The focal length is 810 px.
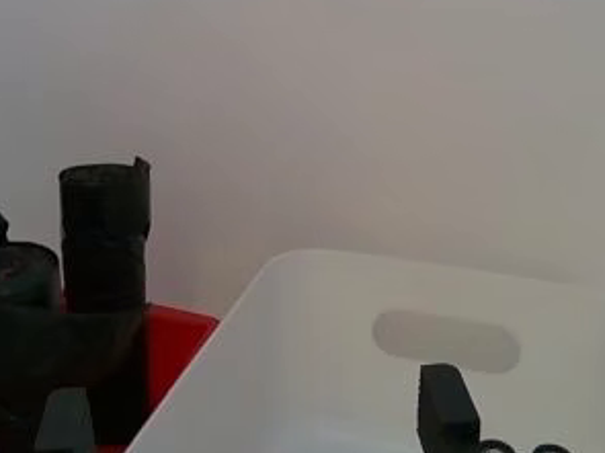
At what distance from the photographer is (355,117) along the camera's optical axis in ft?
1.654

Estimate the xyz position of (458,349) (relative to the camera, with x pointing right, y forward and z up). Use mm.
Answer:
(85, 465, -67)

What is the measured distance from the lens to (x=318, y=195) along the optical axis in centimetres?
53.2

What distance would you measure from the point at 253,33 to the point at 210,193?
0.380 ft

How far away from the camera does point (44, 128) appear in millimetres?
555

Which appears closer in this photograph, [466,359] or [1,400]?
[1,400]

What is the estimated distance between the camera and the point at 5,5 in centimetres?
52.4

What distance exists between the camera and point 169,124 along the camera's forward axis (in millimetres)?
533

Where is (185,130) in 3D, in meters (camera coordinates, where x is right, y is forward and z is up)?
(-0.078, 0.533, 0.065)

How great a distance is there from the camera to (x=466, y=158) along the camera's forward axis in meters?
0.500

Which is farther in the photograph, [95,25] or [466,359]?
[95,25]

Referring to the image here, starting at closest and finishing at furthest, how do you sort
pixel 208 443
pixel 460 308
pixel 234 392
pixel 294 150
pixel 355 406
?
pixel 208 443, pixel 234 392, pixel 460 308, pixel 355 406, pixel 294 150

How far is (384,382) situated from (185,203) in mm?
182

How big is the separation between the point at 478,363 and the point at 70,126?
308 millimetres

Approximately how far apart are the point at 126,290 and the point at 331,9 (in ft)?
0.670

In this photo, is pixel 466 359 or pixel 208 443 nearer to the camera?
pixel 208 443

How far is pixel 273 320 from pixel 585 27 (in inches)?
9.37

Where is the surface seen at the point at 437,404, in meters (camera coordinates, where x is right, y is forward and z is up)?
(0.025, 0.159, -0.033)

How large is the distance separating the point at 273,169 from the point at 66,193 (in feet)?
0.511

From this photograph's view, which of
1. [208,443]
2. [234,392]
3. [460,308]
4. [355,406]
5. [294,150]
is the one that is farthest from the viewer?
[294,150]

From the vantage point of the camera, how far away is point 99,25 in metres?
0.515

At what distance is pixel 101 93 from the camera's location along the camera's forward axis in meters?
0.535

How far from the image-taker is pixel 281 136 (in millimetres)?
520
